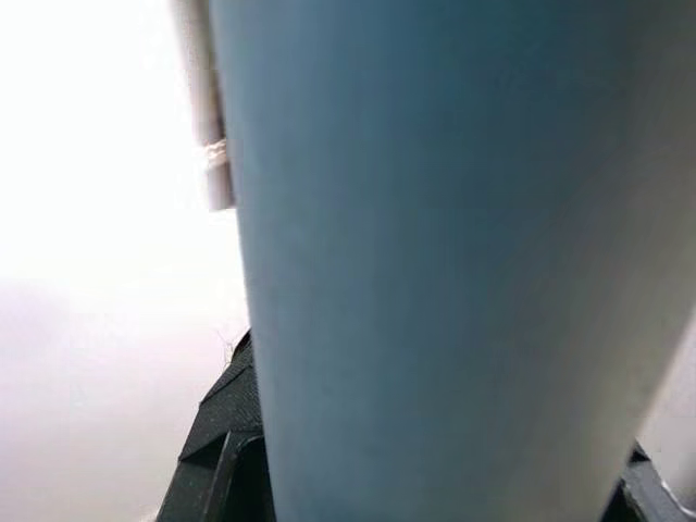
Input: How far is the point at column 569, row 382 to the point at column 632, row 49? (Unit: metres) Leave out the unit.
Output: 0.033
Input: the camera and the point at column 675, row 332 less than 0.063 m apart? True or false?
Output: True.
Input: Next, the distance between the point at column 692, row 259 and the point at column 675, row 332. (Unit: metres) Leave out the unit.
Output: 0.009
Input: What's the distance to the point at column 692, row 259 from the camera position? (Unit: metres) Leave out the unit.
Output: 0.043
